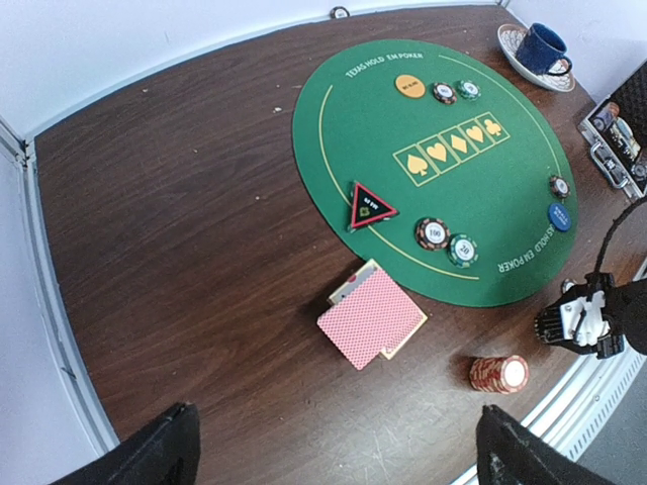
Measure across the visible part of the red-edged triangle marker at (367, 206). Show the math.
Real span ~ 5.3 cm
Edges: (352, 205), (395, 210)
Span in the image = sqrt((395 - 352)**2 + (210 - 205)**2) = 43 px
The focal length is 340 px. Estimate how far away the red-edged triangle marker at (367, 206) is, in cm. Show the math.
Distance from the camera = focal length * real span / span in the image = 340 * 5.3 / 43 = 41.9 cm
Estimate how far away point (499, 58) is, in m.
0.577
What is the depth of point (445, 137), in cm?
46.5
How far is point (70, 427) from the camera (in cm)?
30.2
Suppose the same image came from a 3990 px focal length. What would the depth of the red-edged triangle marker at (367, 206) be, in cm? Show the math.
Distance from the camera = focal length * real span / span in the image = 3990 * 5.3 / 43 = 491.8 cm
